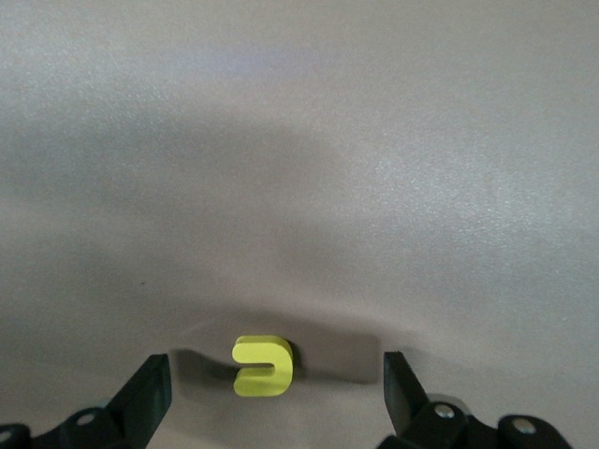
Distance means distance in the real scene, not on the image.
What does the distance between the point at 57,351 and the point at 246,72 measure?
0.465ft

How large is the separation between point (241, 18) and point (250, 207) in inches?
2.82

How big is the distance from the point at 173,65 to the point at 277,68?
0.040 meters

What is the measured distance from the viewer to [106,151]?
0.143 metres

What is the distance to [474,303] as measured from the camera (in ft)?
0.497

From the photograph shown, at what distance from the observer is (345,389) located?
0.157 metres

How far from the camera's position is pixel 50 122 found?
14.1 cm

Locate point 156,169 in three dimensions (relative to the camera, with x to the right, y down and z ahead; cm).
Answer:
(-5.8, -2.2, 14.4)

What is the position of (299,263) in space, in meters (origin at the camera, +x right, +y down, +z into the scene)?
(-0.001, 0.015, 0.149)

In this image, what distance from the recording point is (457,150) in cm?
14.3

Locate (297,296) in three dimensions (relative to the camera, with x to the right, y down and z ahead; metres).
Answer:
(-0.002, 0.029, 0.151)

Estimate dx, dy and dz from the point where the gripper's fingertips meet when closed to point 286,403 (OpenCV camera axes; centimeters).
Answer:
(0.4, 1.8, -0.6)

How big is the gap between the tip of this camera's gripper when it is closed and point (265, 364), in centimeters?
1.2

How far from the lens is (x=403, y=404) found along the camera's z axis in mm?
119

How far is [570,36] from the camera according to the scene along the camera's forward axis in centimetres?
13.7

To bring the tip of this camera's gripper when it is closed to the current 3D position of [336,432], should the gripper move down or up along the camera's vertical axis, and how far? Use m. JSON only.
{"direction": "down", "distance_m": 0.032}

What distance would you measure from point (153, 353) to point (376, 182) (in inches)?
4.65

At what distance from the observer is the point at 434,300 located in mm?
151

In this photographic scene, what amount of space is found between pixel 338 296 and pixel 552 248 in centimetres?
9.1

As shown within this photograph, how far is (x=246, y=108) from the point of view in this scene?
0.140 m

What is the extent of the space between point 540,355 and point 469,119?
0.106 metres

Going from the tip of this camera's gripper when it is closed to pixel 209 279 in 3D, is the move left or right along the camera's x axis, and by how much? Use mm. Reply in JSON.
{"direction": "left", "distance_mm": 28}
